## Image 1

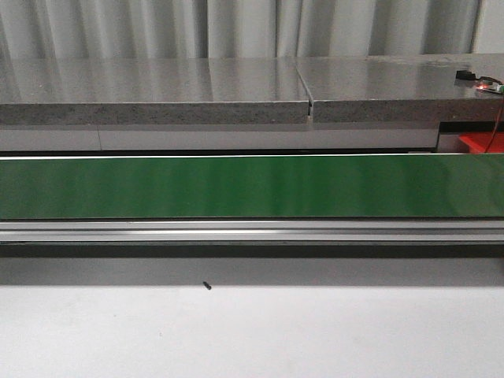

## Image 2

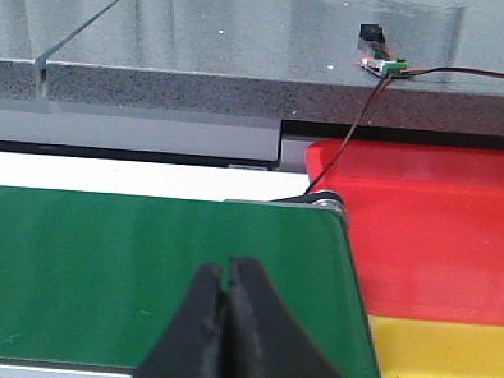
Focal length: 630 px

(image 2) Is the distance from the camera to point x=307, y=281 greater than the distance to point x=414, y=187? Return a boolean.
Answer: false
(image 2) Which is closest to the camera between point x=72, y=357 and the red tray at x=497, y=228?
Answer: Point x=72, y=357 is nearer the lens.
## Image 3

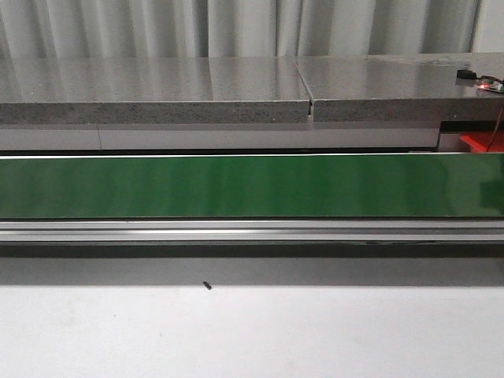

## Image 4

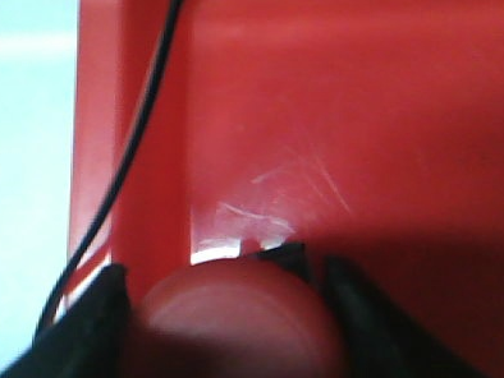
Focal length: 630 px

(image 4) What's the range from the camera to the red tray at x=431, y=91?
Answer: Around 18.1 centimetres.
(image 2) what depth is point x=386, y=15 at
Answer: About 85.5 centimetres.
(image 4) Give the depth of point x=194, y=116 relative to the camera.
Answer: Roughly 18.8 centimetres.
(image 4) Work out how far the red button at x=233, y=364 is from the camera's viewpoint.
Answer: I'd say 9.3 centimetres.
